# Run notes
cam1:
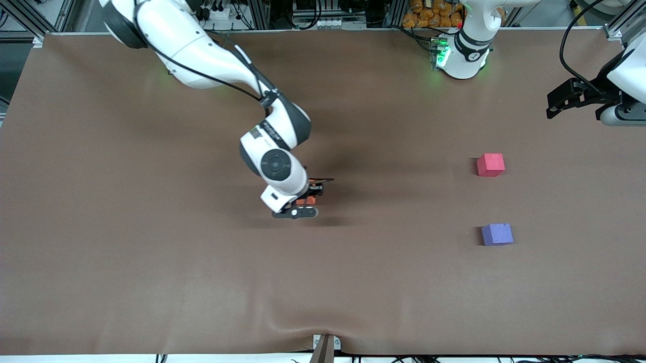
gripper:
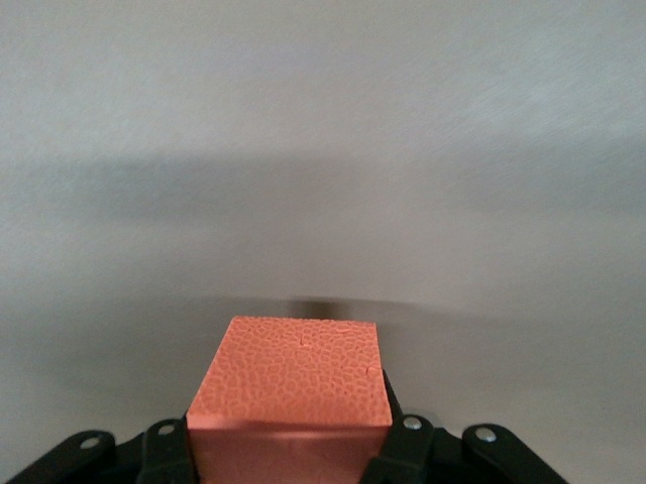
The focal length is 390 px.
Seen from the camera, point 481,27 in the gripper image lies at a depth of 7 inches.
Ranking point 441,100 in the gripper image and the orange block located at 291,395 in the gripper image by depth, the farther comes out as point 441,100 in the gripper image.
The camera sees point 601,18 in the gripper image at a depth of 6 inches.
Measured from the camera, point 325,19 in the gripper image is 7 inches away.
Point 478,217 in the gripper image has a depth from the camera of 7 inches.
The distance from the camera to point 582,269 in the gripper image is 7 inches.
